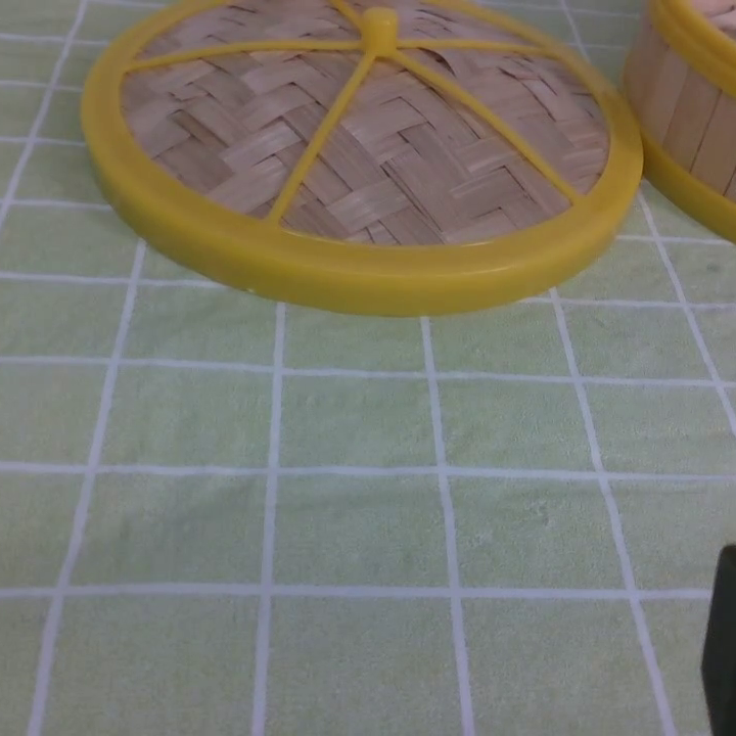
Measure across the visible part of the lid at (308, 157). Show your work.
Real size ~ 21.1 cm
Endpoints: (94, 157), (641, 157)
Size in pixels = 641 - 94 = 547 px
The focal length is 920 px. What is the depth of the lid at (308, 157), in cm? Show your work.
Depth = focal length * real size / size in pixels = 920 * 21.1 / 547 = 35.5 cm
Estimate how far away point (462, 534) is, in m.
0.253
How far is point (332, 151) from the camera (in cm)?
33.1
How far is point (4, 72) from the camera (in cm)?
38.8
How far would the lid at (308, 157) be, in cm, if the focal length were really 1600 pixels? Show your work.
Depth = focal length * real size / size in pixels = 1600 * 21.1 / 547 = 61.7 cm
